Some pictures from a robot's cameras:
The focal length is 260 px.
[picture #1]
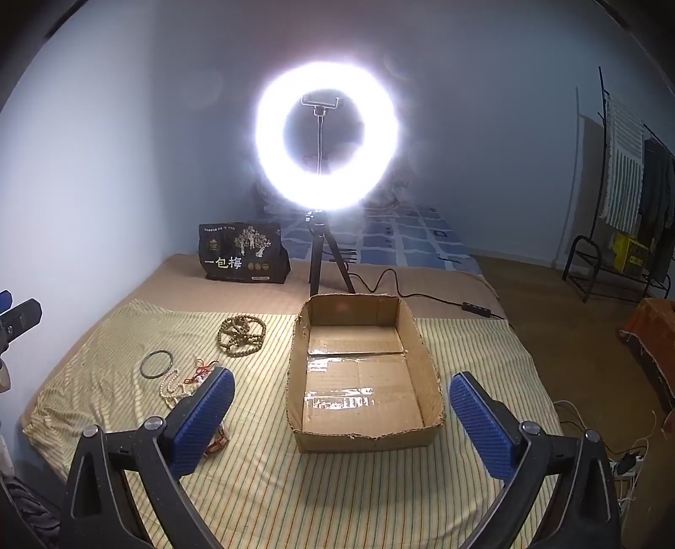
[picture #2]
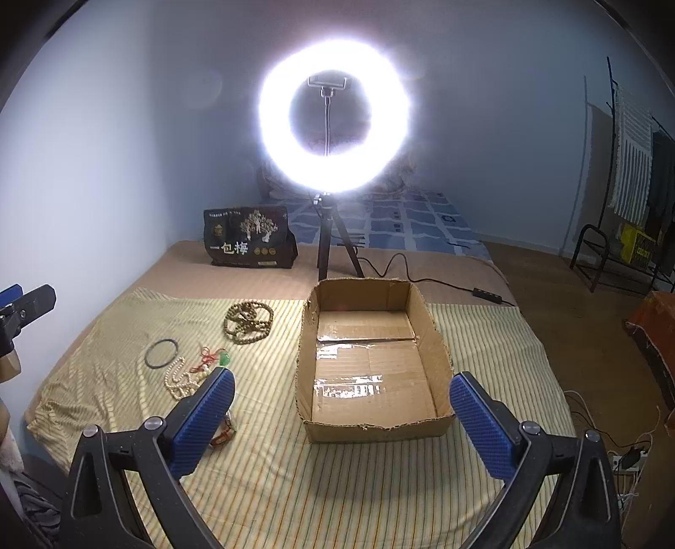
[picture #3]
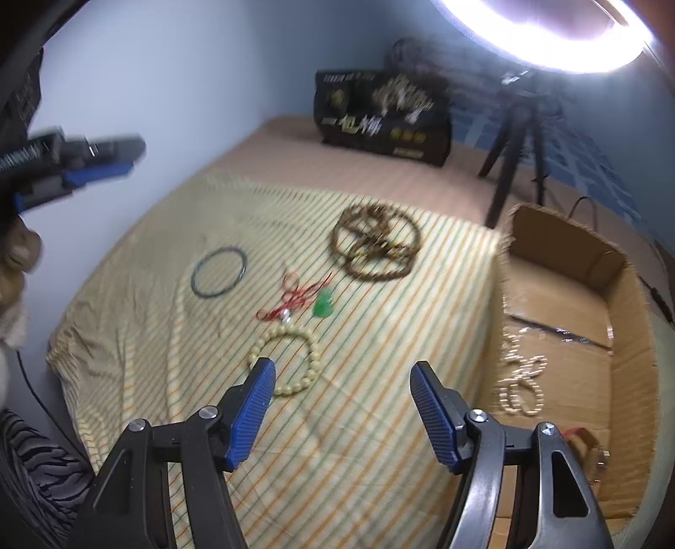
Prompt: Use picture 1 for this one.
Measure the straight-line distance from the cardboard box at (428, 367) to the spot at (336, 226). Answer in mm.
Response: 861

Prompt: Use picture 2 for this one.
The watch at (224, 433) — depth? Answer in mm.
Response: 249

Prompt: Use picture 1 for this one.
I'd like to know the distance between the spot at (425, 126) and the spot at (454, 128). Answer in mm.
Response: 198

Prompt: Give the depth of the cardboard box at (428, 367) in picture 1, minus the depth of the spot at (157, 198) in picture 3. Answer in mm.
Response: -91

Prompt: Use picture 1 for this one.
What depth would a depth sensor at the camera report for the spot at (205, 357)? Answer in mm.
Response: 396

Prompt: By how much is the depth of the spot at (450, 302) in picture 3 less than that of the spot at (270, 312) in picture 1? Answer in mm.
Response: 309

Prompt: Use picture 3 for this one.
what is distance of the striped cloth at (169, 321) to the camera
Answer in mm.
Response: 235

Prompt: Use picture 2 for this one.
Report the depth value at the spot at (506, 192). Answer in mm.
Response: 1453

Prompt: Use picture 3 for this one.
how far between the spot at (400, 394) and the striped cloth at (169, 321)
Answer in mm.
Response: 239

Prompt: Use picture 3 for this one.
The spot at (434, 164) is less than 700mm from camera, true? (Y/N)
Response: Y

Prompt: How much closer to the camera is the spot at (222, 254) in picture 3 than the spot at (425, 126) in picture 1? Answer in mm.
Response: 1075

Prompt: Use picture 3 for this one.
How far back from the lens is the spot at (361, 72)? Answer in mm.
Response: 297

